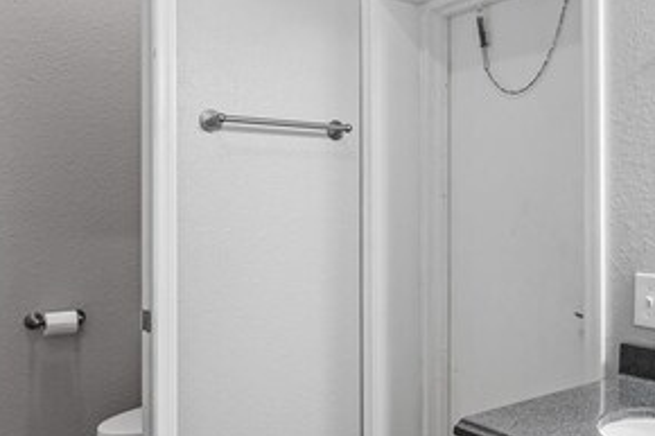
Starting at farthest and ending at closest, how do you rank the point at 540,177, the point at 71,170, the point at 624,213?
the point at 71,170
the point at 540,177
the point at 624,213

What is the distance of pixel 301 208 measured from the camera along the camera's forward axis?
2360 mm

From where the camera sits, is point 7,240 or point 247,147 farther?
point 7,240

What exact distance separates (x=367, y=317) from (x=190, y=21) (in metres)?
1.08

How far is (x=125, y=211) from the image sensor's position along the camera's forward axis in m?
3.14

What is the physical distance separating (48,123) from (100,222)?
1.43ft

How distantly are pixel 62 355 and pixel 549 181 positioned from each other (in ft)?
6.76

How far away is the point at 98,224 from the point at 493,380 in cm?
173

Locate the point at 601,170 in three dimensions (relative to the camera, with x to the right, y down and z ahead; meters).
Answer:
(0.64, -0.11, 1.62)

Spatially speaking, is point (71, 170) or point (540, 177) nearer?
point (540, 177)

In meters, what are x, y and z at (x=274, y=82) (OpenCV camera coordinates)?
(-0.16, -0.42, 2.29)

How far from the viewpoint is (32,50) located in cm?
294

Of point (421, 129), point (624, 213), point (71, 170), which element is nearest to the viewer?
point (624, 213)

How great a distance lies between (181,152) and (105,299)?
48.0 inches

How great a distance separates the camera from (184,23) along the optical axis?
7.02 feet

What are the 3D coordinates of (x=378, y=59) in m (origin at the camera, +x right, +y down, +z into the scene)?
(0.18, -0.53, 2.41)

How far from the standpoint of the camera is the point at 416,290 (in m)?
2.52

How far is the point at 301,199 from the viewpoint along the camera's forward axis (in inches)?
92.8

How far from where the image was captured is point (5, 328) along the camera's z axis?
2912 mm

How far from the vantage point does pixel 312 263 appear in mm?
2388

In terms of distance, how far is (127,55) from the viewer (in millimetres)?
3140

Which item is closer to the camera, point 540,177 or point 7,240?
point 540,177

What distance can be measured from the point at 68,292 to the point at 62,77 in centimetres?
85
